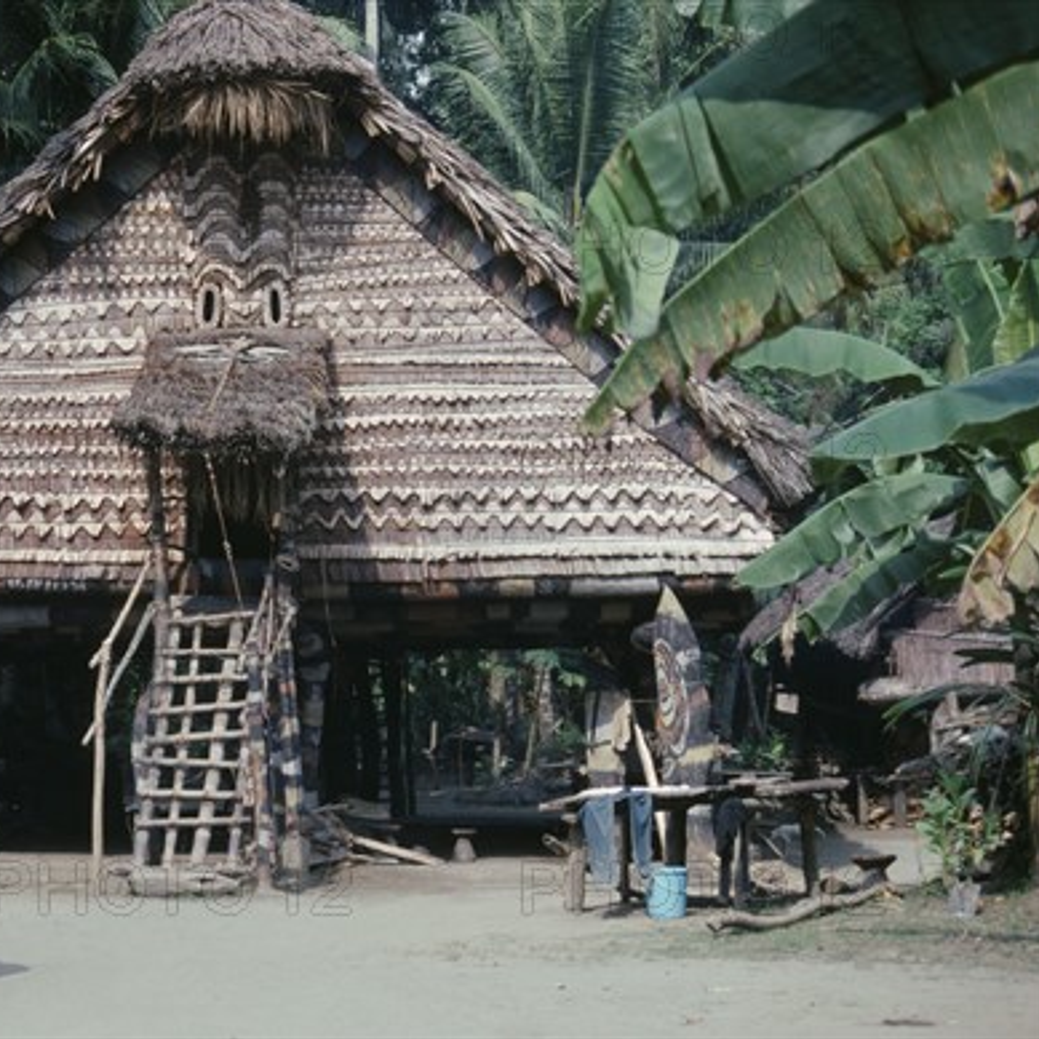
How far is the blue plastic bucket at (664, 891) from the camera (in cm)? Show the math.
Edge pixels: (666, 864), (666, 920)
Real size ~ 35.0 cm
Size in pixels = 920 - 864 = 56 px
Focal length ~ 2190 px
Distance = focal length * real size / size in pixels = 2190 * 35.0 / 56 = 1368.8 cm
